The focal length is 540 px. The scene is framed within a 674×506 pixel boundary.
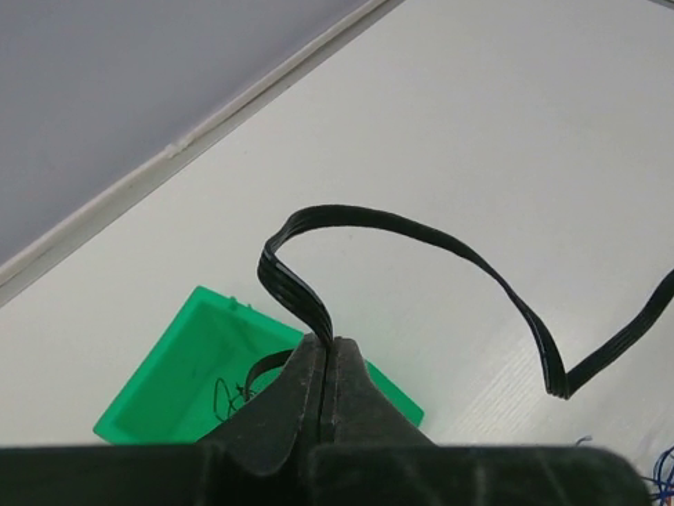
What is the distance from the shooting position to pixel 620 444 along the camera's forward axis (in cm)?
36.5

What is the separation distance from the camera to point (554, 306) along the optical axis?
1.409 feet

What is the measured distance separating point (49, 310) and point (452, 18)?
21.04 inches

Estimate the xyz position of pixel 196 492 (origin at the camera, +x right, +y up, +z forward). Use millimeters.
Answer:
(-9, -16, 35)

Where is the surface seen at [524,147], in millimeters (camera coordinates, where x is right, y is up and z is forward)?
(181, 102, 524)

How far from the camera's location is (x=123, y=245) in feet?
1.717

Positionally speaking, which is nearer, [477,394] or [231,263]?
[477,394]

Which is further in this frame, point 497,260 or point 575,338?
point 497,260

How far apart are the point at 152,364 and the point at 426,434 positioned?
20.1 cm

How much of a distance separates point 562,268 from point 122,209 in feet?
1.398

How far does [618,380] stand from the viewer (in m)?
0.390

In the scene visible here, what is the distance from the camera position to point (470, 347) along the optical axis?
420 millimetres

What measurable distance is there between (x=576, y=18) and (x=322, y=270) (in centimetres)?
42.2

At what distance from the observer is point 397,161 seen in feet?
1.755

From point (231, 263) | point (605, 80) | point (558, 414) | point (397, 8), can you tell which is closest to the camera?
point (558, 414)

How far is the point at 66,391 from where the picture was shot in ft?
1.463

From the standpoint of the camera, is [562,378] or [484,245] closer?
[562,378]

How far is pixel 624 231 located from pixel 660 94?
0.584 feet

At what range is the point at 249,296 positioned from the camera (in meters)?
0.473

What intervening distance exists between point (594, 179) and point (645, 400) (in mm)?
208

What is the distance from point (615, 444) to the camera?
0.366 meters

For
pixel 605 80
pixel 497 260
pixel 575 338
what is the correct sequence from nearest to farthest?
1. pixel 575 338
2. pixel 497 260
3. pixel 605 80

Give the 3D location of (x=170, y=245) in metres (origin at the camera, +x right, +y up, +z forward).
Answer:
(-0.157, 0.006, 0.515)
